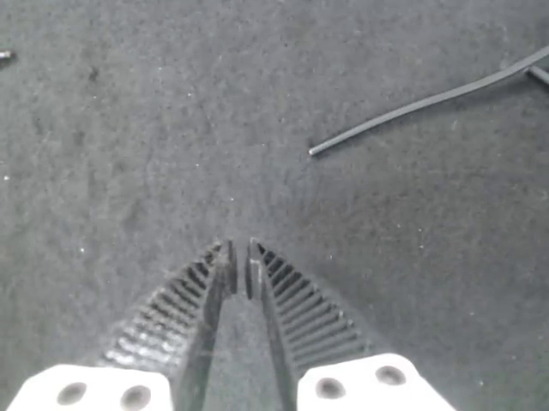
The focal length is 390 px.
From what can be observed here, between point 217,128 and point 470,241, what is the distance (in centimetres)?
9.9

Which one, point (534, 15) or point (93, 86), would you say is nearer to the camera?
point (534, 15)

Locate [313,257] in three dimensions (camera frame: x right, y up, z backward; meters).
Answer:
(0.016, -0.021, -0.142)

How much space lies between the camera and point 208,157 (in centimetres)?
15.0

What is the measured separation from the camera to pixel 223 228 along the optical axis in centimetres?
14.9

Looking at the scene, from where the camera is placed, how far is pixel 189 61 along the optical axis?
15.2 cm

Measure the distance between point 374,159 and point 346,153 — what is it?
10 millimetres

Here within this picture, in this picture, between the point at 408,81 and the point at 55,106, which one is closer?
the point at 408,81

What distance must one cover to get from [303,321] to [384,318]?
0.056 meters

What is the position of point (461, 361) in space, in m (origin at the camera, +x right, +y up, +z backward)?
(0.065, -0.055, -0.132)

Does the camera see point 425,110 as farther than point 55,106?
No

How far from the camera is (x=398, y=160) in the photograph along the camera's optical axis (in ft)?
0.450

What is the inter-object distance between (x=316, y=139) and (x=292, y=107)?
15 millimetres

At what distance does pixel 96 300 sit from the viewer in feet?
0.519

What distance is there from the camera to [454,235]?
5.25 inches

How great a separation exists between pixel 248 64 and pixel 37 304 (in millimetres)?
131

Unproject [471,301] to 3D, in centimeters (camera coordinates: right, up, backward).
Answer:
(6.8, -3.4, -13.2)

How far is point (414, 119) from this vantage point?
136 mm

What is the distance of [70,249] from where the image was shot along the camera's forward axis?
0.160 metres

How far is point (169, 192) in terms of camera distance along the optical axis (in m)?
0.153
